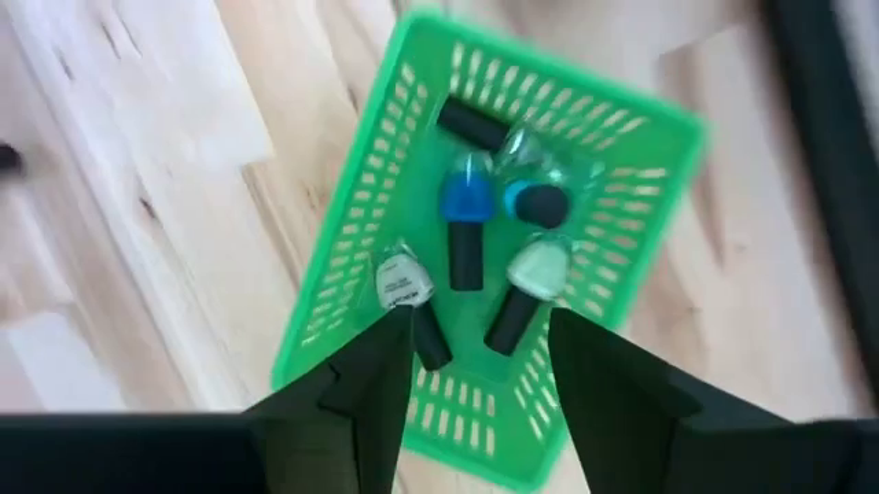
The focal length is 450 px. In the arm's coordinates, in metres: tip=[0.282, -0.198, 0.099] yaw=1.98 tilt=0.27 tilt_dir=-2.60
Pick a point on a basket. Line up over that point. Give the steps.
Basket: at (478, 319)
Spot straight below the gripper: (470, 270)
Error right in the image ≈ 0.005 m
Error up in the image ≈ -0.026 m
Image right, in the arm's axes = (cos(yaw), sin(yaw)) = (cos(1.98), sin(1.98)) = (-0.398, 0.917)
Image up, in the arm's axes = (-sin(yaw), cos(yaw)) = (-0.917, -0.398)
Move = error right · image right + error up · image up = 0.005 · (-0.398, 0.917) + (-0.026) · (-0.917, -0.398) = (0.022, 0.015) m
Goal = tip + move = (0.282, -0.198) + (0.022, 0.015) = (0.304, -0.183) m
Distance to move = √(0.022² + 0.015²) = 0.027 m
Lined up before the move (within 0.02 m)? 0.027 ≥ 0.02, so no
